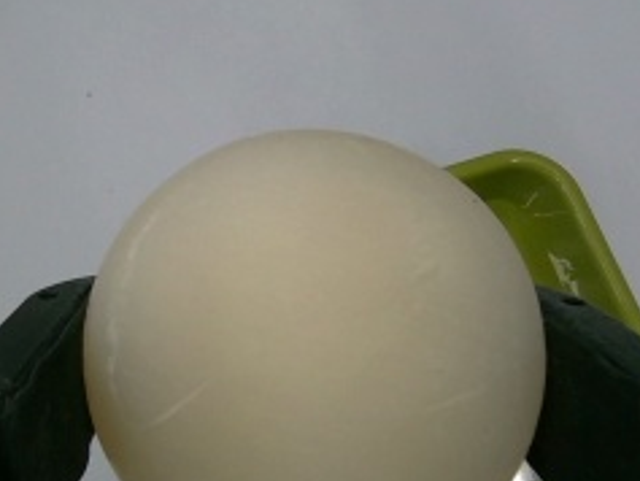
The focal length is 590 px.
**Question:** Which has more distance from the camera: the spot at pixel (336,117) or the cream ball at pixel (314,352)? Tell me briefly.
**Answer:** the spot at pixel (336,117)

**Question:** What distance separates the spot at pixel (409,460) from the camera? No need to be exact. Answer in a sentence.
**Answer:** I'd estimate 8 centimeters.

**Question:** What's the distance to the spot at pixel (182,474) from the camera position? No need to be exact. Tell me briefly.
**Answer:** Around 7 centimeters.

**Question:** Tell me how far into the scene the spot at pixel (101,312) sits, measured from the camera. No need to be exact. Tell me briefly.
**Answer:** Around 8 centimeters.

**Question:** Compute the depth of the spot at pixel (633,309) in camera coordinates. No need to be exact. Answer in a sentence.
**Answer:** That's 19 centimeters.

**Question:** The spot at pixel (368,322): less than 10 centimeters from camera? Write 1 for yes and 0 for no.
**Answer:** 1

**Question:** Range to the spot at pixel (484,455)? No need to be exact. Tell me briefly.
**Answer:** 8 centimeters, roughly.

**Question:** How distant is the spot at pixel (368,322) from the spot at pixel (336,117)? No need to be exact. Tell me briefly.
**Answer:** Close to 18 centimeters.

